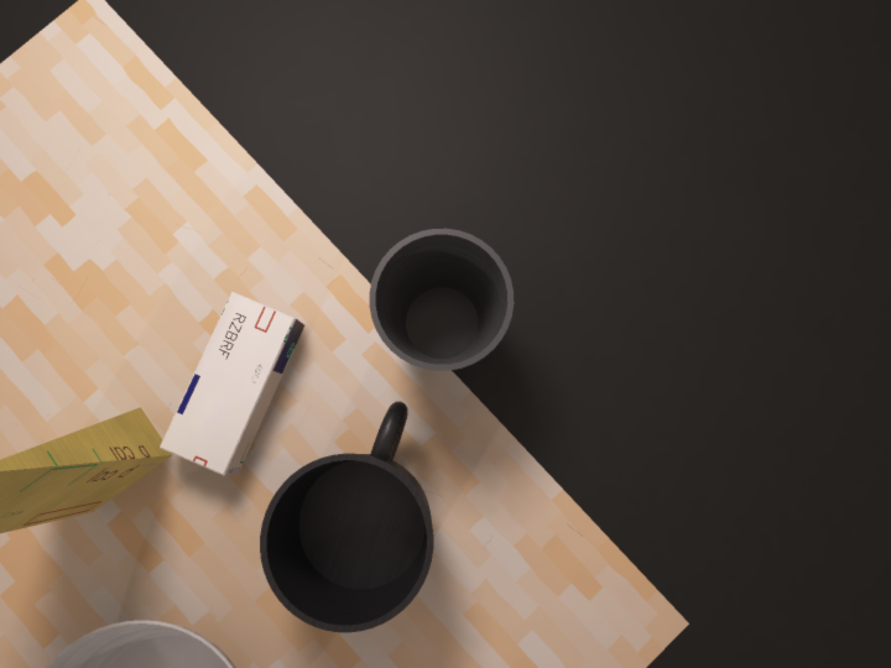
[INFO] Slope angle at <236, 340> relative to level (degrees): 0 deg
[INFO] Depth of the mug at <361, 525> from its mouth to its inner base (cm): 6.5 cm
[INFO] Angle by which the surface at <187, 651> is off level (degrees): 0 deg
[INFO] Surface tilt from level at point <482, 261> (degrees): 82 deg
